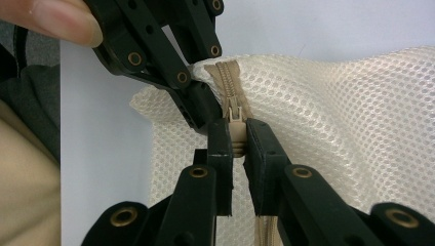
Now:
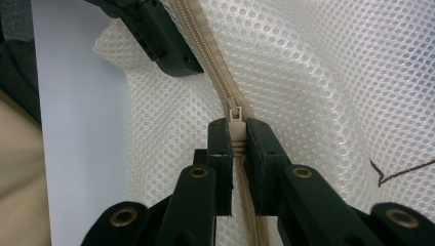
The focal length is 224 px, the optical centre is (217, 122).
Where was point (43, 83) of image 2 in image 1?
[68, 129]
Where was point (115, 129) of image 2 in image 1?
[138, 183]
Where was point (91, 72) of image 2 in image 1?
[117, 120]
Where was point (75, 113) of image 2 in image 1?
[98, 163]
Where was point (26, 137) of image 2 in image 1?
[40, 172]
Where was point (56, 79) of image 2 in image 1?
[81, 125]
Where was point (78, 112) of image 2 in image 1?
[101, 162]
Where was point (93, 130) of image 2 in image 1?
[115, 183]
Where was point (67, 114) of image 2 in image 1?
[89, 164]
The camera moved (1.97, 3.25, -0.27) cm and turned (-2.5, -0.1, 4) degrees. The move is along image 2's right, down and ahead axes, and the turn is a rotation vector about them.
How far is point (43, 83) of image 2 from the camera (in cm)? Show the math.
Match in image 1: (68, 129)
Lens distortion: small
Corrected for the turn = (68, 129) rotated by (2.5, 0.1, -4) degrees = (69, 130)
Shift in y = 130 − 83 = 47 px
Pixels from centre = 130 − 122 = 8 px
Depth = (focal length × move down − pixels from centre × move ahead) ÷ shift = (224 × 3.25 − 8 × (-0.27)) ÷ 47 = (728 − (-2.16)) ÷ 47 = 730.16 ÷ 47 = 15.5 cm
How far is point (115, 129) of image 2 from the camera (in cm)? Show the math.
Match in image 1: (138, 183)
Lens distortion: small
Corrected for the turn = (138, 183) rotated by (2.5, 0.1, -4) degrees = (143, 178)
Shift in y = 178 − 129 = 49 px
Pixels from centre = 178 − 122 = 56 px
Depth = (focal length × move down − pixels from centre × move ahead) ÷ shift = (224 × 3.25 − 56 × (-0.27)) ÷ 49 = (728 − (-15.12)) ÷ 49 = 743.12 ÷ 49 = 15.2 cm
